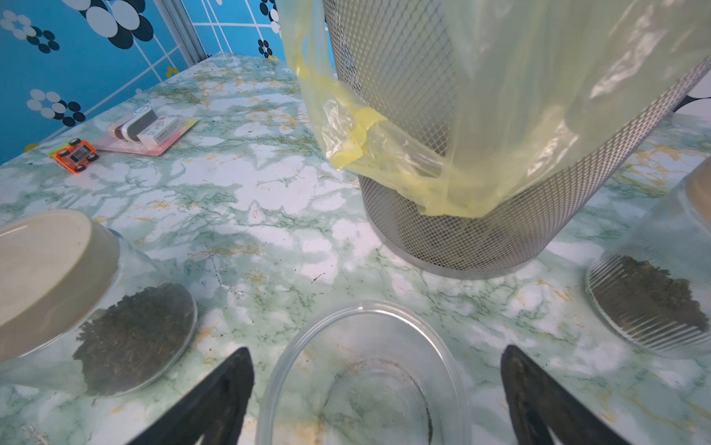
Of pixel [248, 135] and pixel [253, 353], the camera is closer to pixel [253, 353].
Of pixel [545, 108] and pixel [504, 404], the camera is closer to pixel [545, 108].
Of pixel [545, 18] and pixel [348, 158], the camera is closer to pixel [545, 18].
Along the camera's viewing axis, pixel [171, 187] is 35.5 cm out.
Pixel [545, 108] lies at a distance from pixel [545, 18] of about 2.5 cm.
Measured point to point, pixel [248, 135] and pixel [171, 187] are 13.4 cm apart.
Pixel [504, 404] and pixel [253, 353] sit about 19.6 cm from each other.
